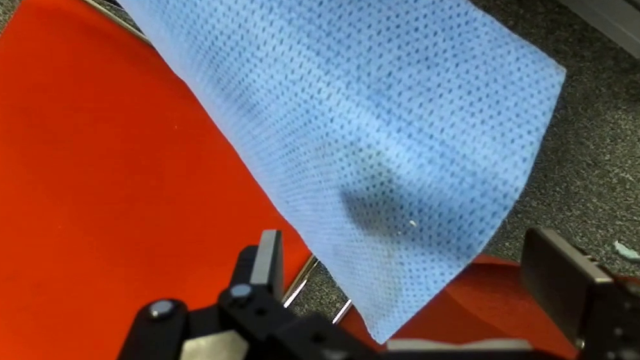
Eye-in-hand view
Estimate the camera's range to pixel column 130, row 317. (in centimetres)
Around 50 centimeters
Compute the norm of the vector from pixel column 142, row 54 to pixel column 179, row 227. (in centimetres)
Around 20 centimeters
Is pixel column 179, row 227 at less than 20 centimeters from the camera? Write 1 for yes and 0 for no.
0
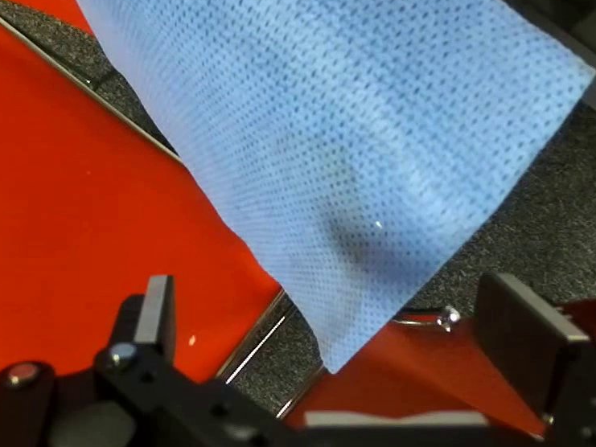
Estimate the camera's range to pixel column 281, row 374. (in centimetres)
Around 92 centimeters
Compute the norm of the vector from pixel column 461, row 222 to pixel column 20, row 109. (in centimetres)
Around 46 centimeters
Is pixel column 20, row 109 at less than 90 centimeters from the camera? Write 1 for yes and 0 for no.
1
